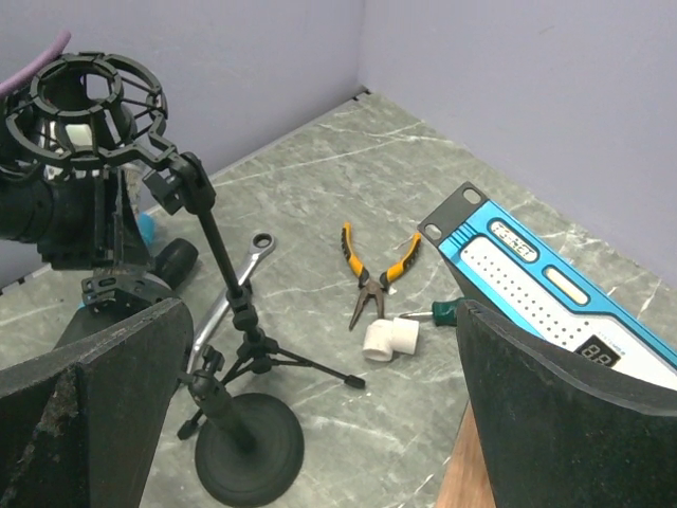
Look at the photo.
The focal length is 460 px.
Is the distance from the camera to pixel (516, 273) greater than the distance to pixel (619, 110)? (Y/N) N
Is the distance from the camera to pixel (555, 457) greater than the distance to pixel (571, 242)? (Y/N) N
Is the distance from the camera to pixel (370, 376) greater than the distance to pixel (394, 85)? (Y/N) N
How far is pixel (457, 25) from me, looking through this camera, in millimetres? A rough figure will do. 630 millimeters
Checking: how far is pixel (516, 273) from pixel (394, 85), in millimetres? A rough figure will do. 616 millimeters
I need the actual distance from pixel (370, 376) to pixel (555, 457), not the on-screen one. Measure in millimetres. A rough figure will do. 444 millimeters
